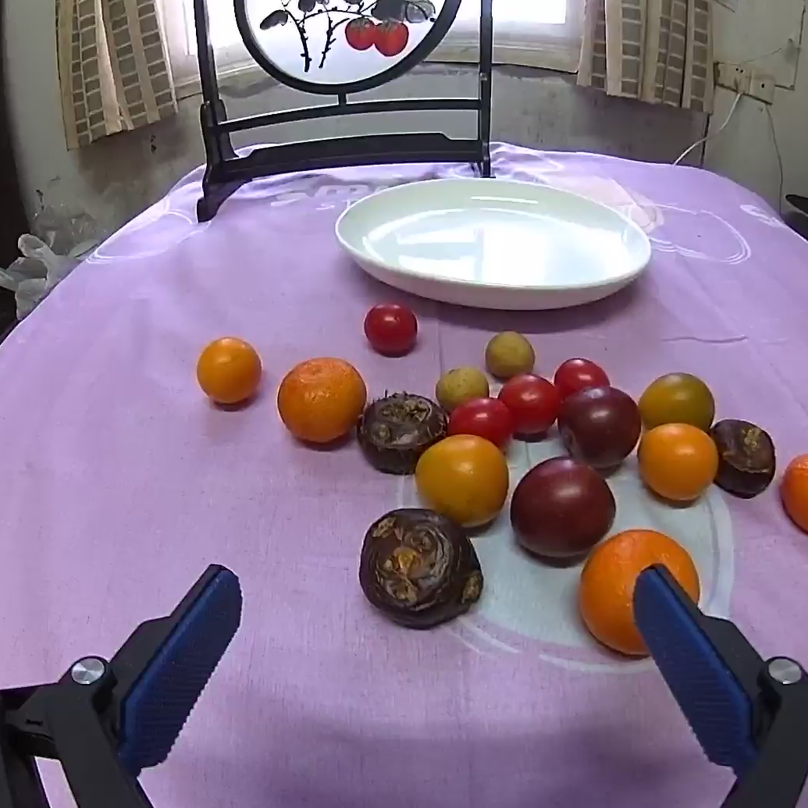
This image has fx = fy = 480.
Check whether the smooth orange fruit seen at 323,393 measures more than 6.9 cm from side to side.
no
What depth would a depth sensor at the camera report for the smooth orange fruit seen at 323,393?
It's roughly 21.7 cm from the lens.
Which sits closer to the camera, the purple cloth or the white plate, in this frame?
That would be the purple cloth.
